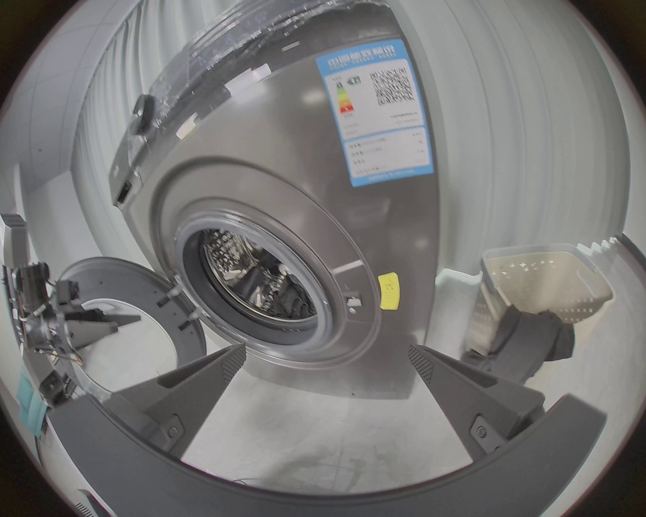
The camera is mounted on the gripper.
(1) Let me know the depth of the spot at pixel (174,349). Roughly is fine. Say it as you would aloud.
Solution: three hundred twenty-two millimetres
(2) If I'm looking through this camera, how far away is the spot at pixel (446,261)? Roughly is fine. Say it as you would aloud.
Solution: seven hundred sixty-nine millimetres
(3) Give the 3D distance separating the spot at pixel (174,349) and the spot at pixel (457,214). Roughly is fine. Say it as you would aloud.
Solution: one thousand ninety-one millimetres
(4) Give the depth of the spot at pixel (457,214) relative to the camera. Roughly is fine. Say it as you would aloud.
Solution: six hundred thirty-eight millimetres
(5) Tell me by how much the spot at pixel (399,359) is farther from the camera than the spot at pixel (209,183). Roughly is fine. Say it as you would aloud.
Solution: one hundred millimetres
(6) In this picture, how far from the camera is the spot at pixel (417,295)? Roughly is fine. Say it as you would aloud.
Solution: one hundred eighty-nine millimetres
